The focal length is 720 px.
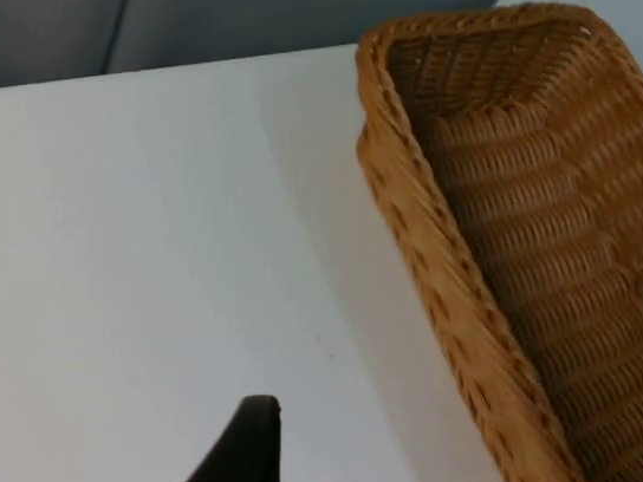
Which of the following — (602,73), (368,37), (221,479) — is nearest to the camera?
(221,479)

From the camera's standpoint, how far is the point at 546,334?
1.335 ft

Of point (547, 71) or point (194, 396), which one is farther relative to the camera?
point (547, 71)

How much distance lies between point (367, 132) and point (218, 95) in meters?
0.086

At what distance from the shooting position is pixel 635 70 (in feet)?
1.445

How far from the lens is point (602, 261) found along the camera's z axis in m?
0.448

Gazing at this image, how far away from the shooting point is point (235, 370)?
333 mm

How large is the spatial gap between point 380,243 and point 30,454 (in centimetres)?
20.2

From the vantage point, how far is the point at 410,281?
0.395 metres

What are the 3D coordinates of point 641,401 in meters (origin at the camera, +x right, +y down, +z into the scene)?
(0.179, 0.090, 0.411)

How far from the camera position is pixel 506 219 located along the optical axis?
43.5 centimetres

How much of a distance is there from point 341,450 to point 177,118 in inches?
7.42

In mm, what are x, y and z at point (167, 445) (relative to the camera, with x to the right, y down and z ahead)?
(-65, 86, 306)

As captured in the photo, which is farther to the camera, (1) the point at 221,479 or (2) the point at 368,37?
(2) the point at 368,37

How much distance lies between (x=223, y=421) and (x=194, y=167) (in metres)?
0.131

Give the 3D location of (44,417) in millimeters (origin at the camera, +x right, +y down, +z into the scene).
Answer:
(-111, 71, 292)

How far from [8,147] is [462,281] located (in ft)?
0.716

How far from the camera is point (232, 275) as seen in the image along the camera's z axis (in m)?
0.354

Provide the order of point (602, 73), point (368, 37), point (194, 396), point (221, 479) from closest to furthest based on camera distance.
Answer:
point (221, 479) → point (194, 396) → point (368, 37) → point (602, 73)

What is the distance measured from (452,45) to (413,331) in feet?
0.533

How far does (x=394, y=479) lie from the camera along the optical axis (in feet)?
1.113

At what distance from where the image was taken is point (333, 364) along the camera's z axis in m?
0.354

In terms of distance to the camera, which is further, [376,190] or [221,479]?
[376,190]
